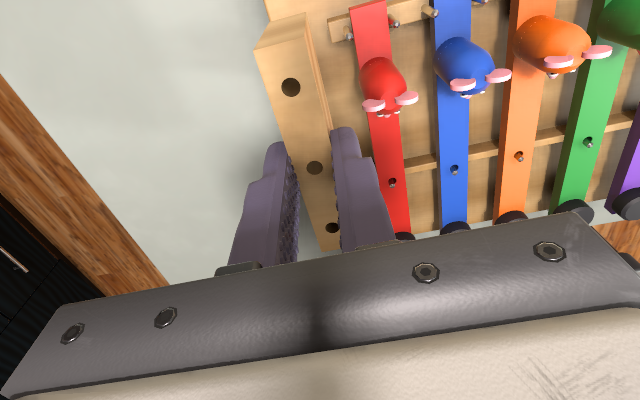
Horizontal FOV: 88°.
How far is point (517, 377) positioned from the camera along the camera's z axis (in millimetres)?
42

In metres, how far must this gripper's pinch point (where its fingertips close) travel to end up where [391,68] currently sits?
0.07

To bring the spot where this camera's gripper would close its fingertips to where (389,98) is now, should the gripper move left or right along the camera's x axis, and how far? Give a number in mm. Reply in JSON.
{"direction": "right", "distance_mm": 39}

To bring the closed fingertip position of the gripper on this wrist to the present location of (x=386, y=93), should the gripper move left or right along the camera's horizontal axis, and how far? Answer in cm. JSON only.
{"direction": "right", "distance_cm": 3.7}

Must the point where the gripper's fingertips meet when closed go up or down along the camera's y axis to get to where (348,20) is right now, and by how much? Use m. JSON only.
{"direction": "up", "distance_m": 0.084}

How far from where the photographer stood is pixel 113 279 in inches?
62.31

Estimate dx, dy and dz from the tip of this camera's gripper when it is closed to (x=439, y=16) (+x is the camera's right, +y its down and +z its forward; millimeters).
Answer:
(69, -81, 35)

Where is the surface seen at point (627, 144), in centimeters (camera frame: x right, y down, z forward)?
(22.8, -4.1, 24.6)

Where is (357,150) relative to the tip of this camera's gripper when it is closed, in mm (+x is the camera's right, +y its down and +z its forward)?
(17, 2, -25)

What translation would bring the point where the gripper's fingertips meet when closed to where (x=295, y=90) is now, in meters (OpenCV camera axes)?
(-0.007, -0.021, -0.024)

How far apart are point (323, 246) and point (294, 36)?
9.7cm

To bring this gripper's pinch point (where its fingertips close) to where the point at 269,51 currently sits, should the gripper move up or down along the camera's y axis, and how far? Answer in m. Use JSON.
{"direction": "up", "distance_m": 0.029}

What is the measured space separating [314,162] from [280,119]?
30mm

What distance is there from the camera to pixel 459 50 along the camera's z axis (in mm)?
175

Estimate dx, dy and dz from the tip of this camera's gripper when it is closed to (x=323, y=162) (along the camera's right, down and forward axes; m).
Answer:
(0.004, 0.005, -0.012)

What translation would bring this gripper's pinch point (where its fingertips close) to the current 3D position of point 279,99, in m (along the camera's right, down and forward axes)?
(-0.013, -0.016, -0.028)

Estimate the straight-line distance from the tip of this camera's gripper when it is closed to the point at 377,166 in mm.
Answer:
103

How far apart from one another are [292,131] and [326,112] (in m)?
0.03

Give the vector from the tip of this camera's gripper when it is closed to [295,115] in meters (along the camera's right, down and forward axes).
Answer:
(-0.007, -0.011, -0.025)

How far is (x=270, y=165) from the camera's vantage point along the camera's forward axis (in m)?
0.13
